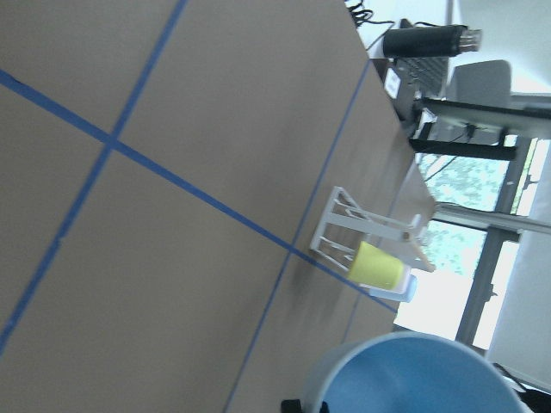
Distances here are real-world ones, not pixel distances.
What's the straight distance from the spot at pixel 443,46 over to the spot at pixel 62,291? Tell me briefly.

approx 0.954 m

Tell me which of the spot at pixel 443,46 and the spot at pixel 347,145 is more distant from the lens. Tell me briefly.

I'd go with the spot at pixel 443,46.

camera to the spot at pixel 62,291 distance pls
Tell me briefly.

0.382 m or so.

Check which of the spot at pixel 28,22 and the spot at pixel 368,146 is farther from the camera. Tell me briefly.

Farther: the spot at pixel 368,146

